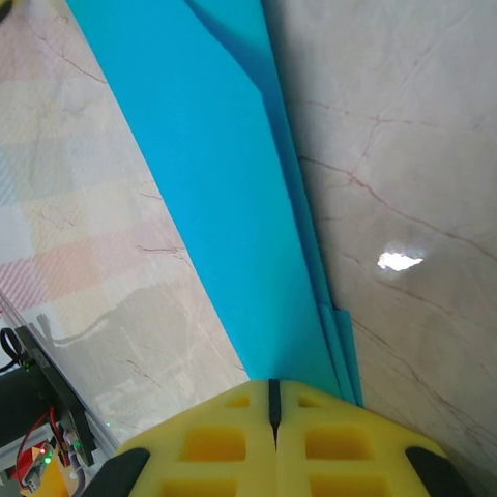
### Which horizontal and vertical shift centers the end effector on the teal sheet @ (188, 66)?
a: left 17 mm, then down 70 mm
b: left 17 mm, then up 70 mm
b

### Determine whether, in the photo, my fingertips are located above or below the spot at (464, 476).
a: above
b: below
a

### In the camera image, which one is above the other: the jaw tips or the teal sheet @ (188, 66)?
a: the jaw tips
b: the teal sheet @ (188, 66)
b

